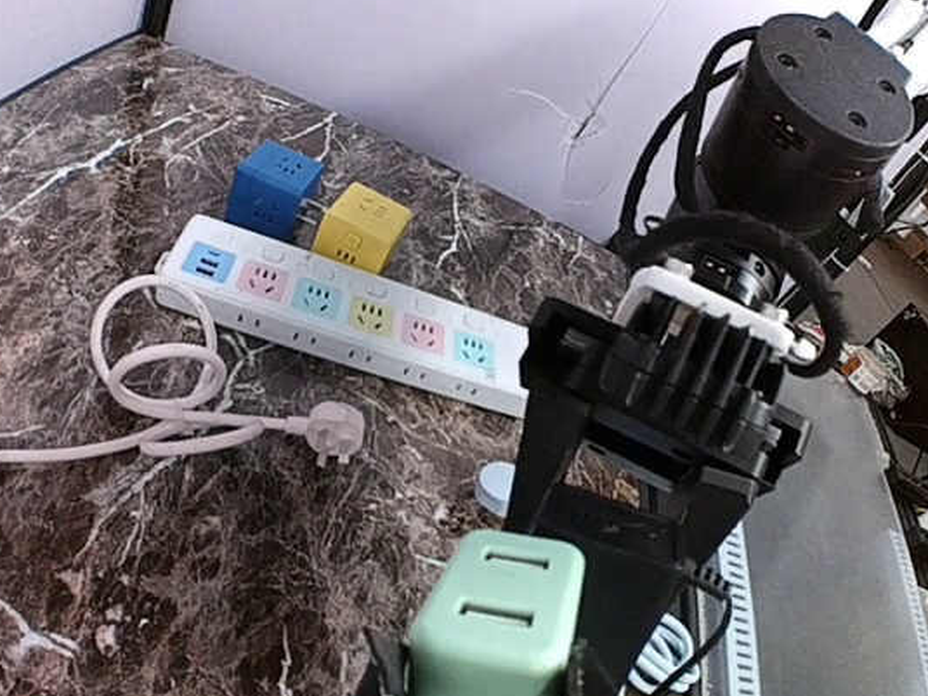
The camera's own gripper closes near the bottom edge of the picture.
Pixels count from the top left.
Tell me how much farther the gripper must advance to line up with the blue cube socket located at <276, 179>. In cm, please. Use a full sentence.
Along the gripper's pointing direction, the blue cube socket located at <276, 179> lies ahead of the fingertips by 39.1 cm.

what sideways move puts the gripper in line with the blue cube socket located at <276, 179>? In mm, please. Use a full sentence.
The lateral move that lines the hand up with the blue cube socket located at <276, 179> is 169 mm to the left.

